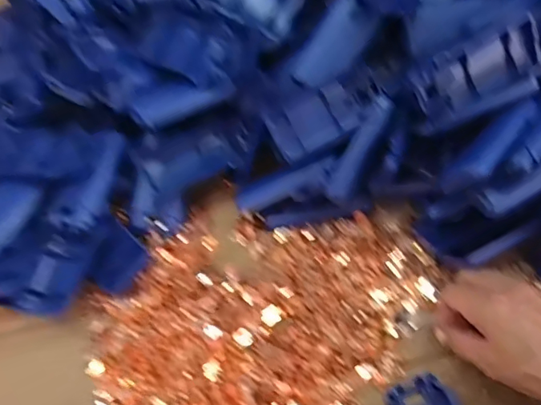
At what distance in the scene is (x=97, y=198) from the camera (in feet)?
1.420

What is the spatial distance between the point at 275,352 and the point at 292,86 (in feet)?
0.699

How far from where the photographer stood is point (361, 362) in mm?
370

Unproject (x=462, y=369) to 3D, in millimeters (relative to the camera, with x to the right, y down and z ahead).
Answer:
(143, 125, 358)

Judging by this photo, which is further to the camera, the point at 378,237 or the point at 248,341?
the point at 378,237

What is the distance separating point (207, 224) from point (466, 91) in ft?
0.791

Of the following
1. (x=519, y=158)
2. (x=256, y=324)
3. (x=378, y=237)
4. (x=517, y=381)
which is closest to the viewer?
(x=517, y=381)

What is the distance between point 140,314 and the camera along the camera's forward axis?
0.411 m

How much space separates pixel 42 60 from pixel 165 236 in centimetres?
17.3

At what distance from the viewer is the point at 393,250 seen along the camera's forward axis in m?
0.415

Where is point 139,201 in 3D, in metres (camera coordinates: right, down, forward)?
(-0.109, 0.000, 0.449)

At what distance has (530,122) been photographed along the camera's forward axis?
1.163 feet

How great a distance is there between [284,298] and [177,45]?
0.752ft

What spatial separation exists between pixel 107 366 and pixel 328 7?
0.333 metres

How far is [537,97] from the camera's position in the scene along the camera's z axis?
36.6 centimetres

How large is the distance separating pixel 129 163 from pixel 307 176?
15.6 cm

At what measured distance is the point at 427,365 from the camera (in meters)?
0.364

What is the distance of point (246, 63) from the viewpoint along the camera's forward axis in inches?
16.94

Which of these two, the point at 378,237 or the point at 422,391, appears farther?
the point at 378,237

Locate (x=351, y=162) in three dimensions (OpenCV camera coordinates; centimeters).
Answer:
(6.4, -3.0, 39.1)

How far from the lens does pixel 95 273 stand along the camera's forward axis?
429 millimetres

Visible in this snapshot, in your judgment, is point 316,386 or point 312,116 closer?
point 316,386

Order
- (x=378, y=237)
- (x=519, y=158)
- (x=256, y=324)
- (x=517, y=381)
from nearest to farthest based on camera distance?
(x=517, y=381) → (x=519, y=158) → (x=256, y=324) → (x=378, y=237)
